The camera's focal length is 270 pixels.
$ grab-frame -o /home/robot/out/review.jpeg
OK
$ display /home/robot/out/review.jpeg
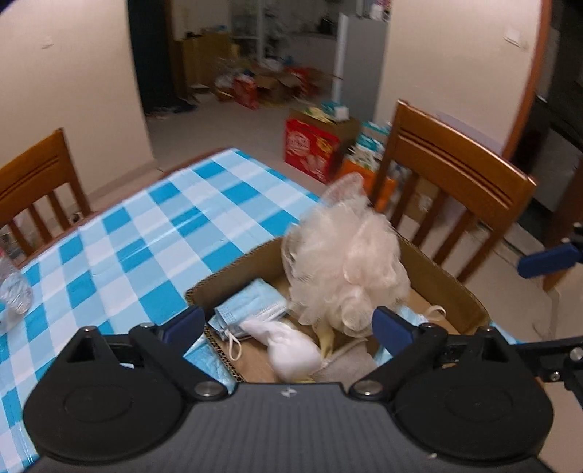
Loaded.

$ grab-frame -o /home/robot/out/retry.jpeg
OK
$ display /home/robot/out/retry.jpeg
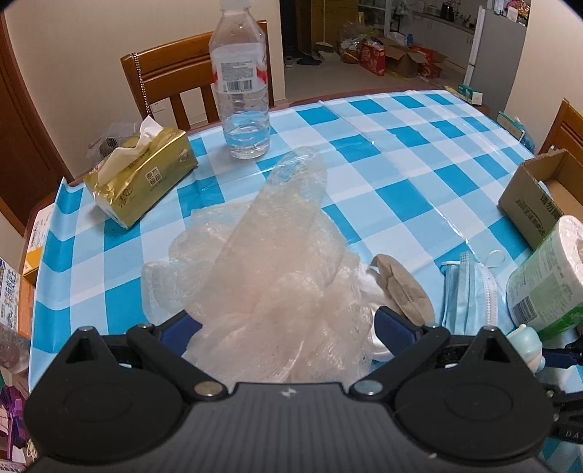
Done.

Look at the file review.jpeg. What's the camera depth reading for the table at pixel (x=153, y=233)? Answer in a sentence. The depth is 41.9 cm.
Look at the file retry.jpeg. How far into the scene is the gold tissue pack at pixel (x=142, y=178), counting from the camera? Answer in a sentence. The gold tissue pack at pixel (x=142, y=178) sits about 28.2 cm away.
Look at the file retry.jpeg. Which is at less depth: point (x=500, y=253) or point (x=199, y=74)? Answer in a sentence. It's point (x=500, y=253).
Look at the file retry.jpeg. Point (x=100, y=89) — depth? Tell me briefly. 122.3 cm, roughly.
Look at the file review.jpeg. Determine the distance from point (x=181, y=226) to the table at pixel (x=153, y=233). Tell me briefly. ~5.1 cm
